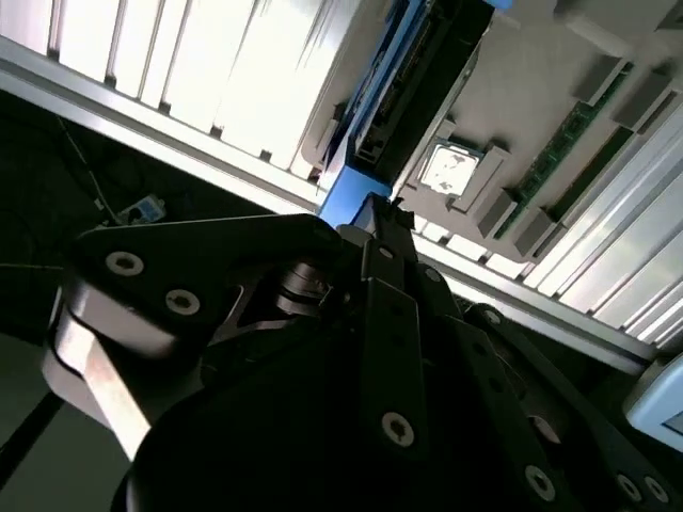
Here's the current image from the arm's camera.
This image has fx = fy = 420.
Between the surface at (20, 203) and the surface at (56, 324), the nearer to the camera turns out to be the surface at (56, 324).
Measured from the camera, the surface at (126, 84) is 29.4 centimetres away.
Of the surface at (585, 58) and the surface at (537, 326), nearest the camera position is the surface at (585, 58).
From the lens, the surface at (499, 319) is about 12.1 centimetres away.
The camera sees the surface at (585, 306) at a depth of 37.5 centimetres.
